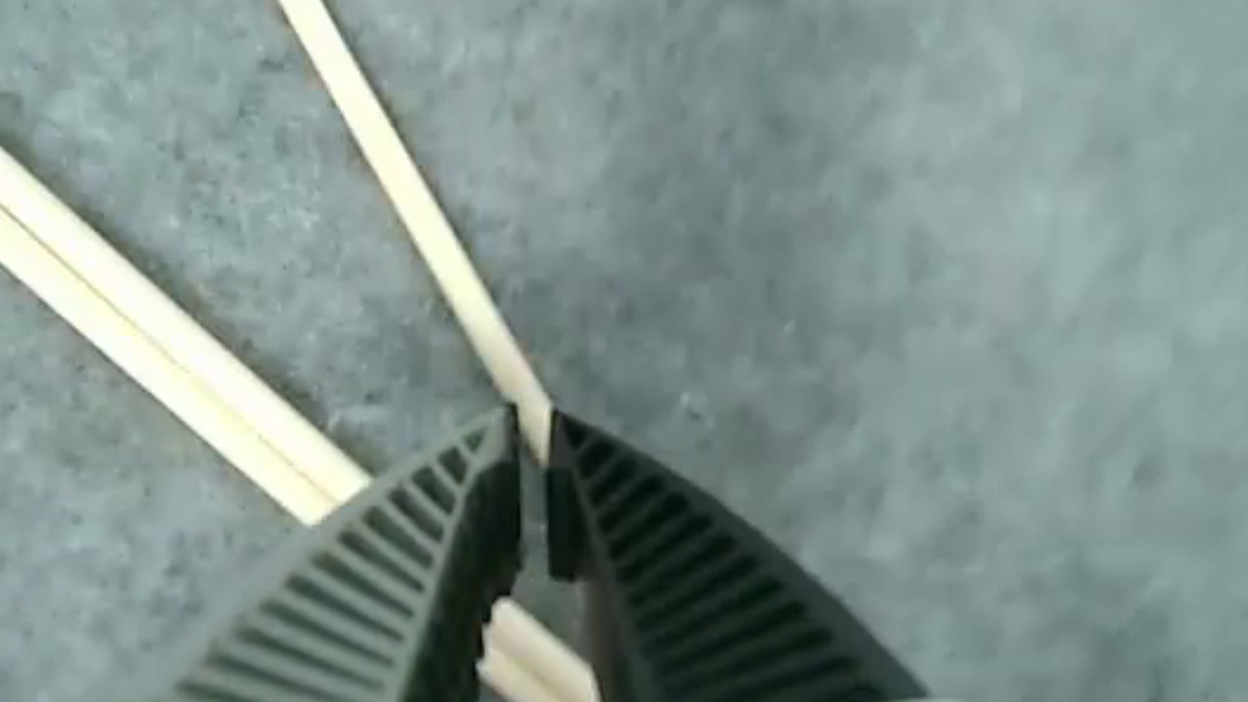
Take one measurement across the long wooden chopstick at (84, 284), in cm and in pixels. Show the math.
True span ≈ 1.0 cm
Edges: (59, 312), (114, 251)
Span in pixels = √((114 - 59)² + (312 - 251)²) = 82 px
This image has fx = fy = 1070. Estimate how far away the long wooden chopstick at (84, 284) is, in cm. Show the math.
Depth = focal length × true span / span in pixels = 1070 × 1.0 / 82 = 13.0 cm
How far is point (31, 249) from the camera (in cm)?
14.2
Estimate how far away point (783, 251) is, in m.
0.173
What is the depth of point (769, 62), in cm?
17.5
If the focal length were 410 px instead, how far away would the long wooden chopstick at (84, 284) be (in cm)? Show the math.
Depth = focal length × true span / span in pixels = 410 × 1.0 / 82 = 5.0 cm
